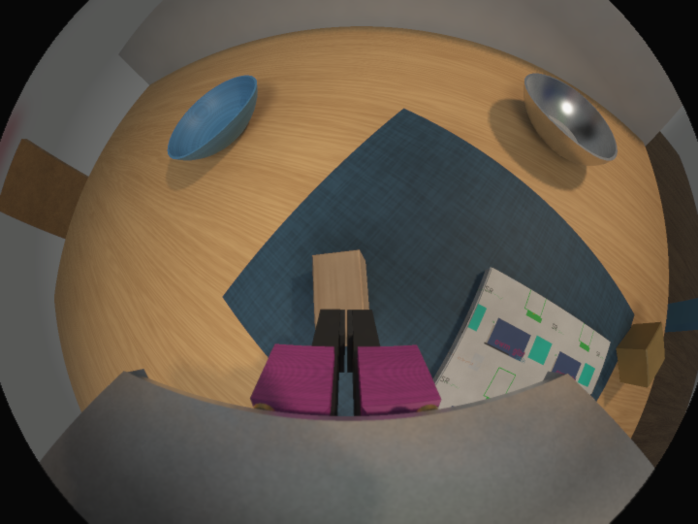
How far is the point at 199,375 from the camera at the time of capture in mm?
174

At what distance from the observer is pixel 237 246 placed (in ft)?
0.638

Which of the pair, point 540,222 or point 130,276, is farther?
point 130,276

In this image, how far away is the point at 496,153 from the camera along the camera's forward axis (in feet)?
0.547

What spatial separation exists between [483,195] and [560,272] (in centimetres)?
9.5

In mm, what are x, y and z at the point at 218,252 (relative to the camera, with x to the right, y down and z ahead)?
(-127, -9, 198)

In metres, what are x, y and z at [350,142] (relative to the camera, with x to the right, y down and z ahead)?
(0.001, -0.113, 0.197)

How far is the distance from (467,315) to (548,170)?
0.560ft

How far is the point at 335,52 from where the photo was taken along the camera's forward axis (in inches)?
9.88

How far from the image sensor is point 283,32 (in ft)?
1.056

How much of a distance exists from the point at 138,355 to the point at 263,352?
224mm

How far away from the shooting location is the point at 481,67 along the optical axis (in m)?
0.197

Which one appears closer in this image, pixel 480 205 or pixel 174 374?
pixel 480 205

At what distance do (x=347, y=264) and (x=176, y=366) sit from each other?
22.1cm

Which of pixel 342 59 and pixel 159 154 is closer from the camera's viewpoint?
pixel 342 59

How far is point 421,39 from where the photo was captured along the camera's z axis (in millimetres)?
232

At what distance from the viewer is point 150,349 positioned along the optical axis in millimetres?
194

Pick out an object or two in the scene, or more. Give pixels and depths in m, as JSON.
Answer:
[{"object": "block", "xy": [339, 282], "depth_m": 0.136}, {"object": "bowl", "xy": [213, 119], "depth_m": 0.250}]
